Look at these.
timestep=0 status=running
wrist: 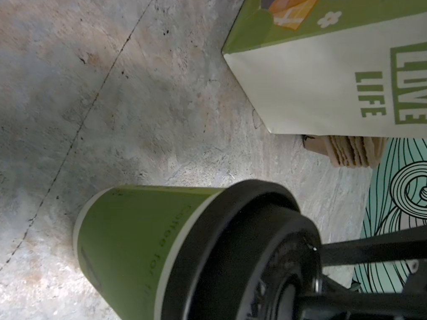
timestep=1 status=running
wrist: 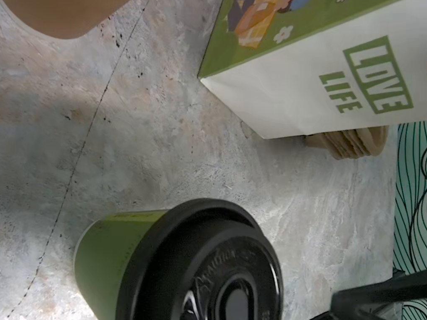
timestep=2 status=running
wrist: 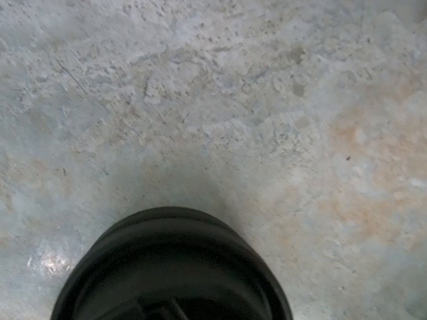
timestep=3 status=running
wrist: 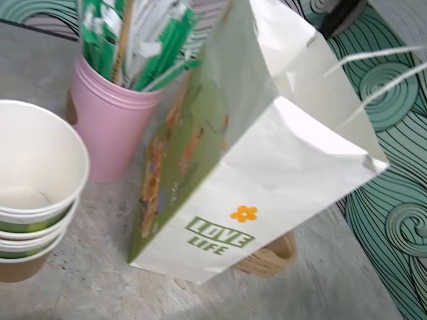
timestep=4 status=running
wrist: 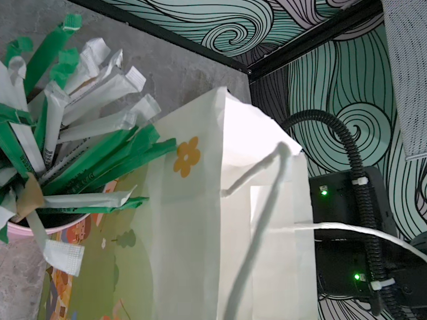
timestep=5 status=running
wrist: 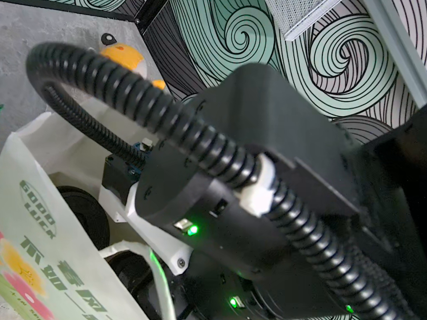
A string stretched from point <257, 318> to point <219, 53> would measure 66.1 centimeters.
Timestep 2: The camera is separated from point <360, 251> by 14.1 centimeters.
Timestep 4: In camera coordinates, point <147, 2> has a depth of 52.5 centimeters.
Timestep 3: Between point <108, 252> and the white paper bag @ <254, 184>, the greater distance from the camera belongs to point <108, 252>.
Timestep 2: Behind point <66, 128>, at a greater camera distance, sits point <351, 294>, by 2.5 centimeters.
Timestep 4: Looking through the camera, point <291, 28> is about 71.1 centimeters away.
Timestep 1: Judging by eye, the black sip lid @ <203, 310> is 10.2 centimeters from the camera.
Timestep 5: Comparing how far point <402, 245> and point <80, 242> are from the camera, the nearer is point <402, 245>.
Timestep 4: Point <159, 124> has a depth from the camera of 21.6 centimeters.
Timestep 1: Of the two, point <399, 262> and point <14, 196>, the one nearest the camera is point <14, 196>.
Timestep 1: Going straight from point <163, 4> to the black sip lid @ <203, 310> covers 23.1 centimeters.
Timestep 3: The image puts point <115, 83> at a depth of 29.7 centimeters.
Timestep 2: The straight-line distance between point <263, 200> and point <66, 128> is 9.1 centimeters.
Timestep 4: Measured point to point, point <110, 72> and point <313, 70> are 63.9 centimeters apart.
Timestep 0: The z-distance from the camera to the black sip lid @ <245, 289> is 8.1 centimeters.
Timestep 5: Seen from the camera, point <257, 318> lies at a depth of 15.2 centimeters.
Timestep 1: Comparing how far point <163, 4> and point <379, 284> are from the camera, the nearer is point <379, 284>.
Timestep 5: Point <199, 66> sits 76.1 centimeters from the camera.
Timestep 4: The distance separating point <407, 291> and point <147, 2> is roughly 53.3 centimeters.
